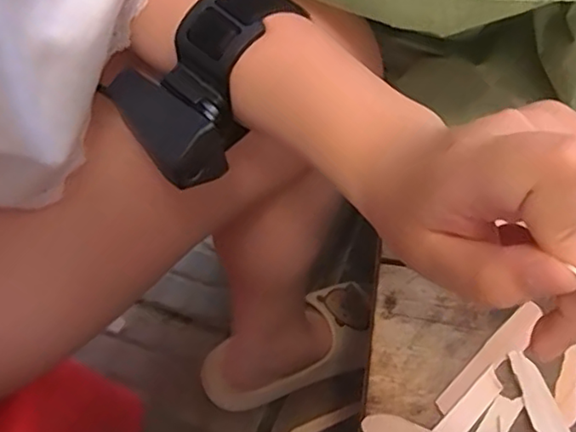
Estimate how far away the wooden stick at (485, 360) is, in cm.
35.0
